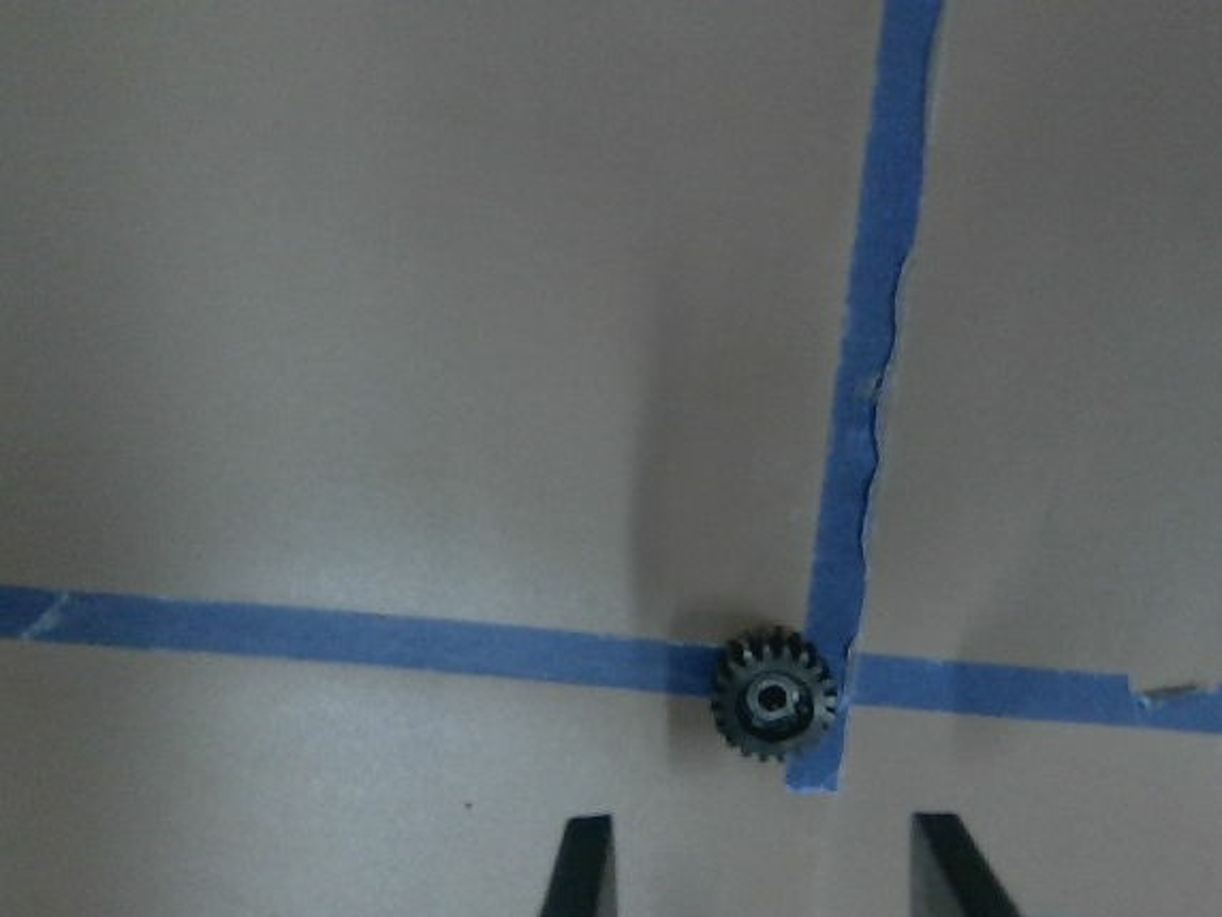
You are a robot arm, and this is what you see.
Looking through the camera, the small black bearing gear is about 6.9 inches away.
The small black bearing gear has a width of 0.8 inches.
